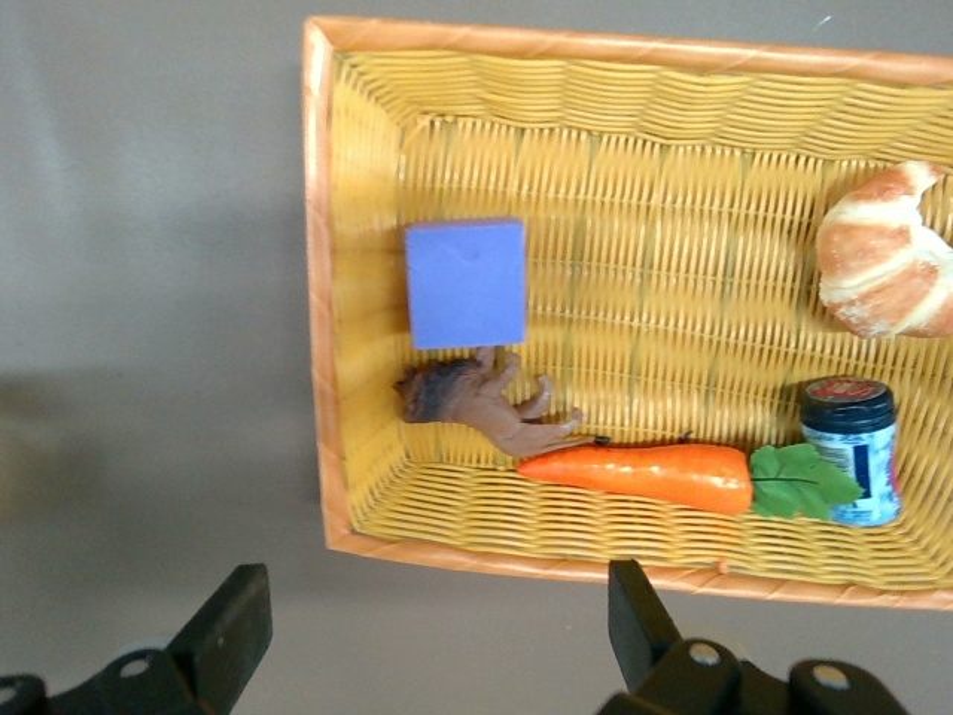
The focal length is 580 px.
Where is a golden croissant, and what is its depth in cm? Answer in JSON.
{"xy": [885, 267], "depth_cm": 29.6}
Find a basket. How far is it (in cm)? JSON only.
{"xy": [670, 170], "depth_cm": 33.1}
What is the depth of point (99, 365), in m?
0.386
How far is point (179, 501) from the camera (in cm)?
41.0
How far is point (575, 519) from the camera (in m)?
0.359
